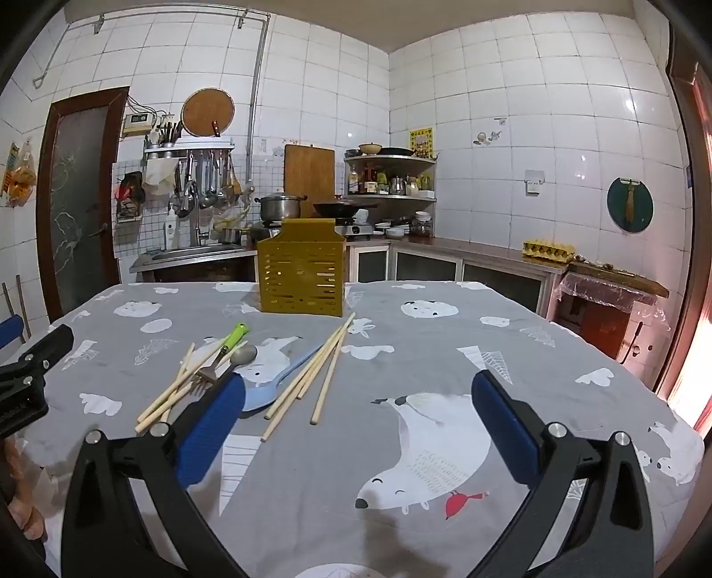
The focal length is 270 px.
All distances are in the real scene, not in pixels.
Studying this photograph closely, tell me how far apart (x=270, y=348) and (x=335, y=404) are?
142mm

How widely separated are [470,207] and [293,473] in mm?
2077

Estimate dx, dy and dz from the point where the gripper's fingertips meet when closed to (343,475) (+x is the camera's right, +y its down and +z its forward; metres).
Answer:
(-0.011, 0.097, 0.038)

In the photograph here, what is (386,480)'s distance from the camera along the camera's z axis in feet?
0.534

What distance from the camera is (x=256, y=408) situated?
0.229 m

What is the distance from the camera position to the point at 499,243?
1.751 metres

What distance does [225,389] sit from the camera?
87 mm

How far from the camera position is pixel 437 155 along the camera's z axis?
1984 mm

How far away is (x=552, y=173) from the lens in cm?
132.1

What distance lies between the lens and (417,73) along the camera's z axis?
74.27 inches

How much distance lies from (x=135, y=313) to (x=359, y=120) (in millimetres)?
2318

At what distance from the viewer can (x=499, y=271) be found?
1260mm

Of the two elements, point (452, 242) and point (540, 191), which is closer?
point (540, 191)

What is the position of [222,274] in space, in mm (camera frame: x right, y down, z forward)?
(-664, -86, 1236)

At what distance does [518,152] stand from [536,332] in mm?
1693

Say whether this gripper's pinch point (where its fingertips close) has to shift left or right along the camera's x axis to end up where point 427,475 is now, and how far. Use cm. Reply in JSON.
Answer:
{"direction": "right", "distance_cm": 5.1}

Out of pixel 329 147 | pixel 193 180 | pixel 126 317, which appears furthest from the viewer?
pixel 329 147

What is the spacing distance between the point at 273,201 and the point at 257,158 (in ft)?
1.620

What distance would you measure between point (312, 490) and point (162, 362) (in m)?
0.262

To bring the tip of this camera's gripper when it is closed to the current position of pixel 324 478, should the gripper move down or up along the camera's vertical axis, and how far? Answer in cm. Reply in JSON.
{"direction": "down", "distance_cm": 9.8}

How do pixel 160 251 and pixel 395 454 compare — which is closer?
pixel 395 454

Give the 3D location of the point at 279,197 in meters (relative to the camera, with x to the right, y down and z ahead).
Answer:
(-0.436, -0.535, 1.441)

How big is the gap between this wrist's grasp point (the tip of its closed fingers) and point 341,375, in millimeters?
182

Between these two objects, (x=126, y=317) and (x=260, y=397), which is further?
(x=126, y=317)

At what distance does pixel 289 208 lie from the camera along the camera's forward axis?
1485mm

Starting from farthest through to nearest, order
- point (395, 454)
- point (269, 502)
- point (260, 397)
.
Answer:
point (260, 397) > point (395, 454) > point (269, 502)

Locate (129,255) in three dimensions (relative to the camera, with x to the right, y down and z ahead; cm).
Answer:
(-140.5, -22.3, 125.3)
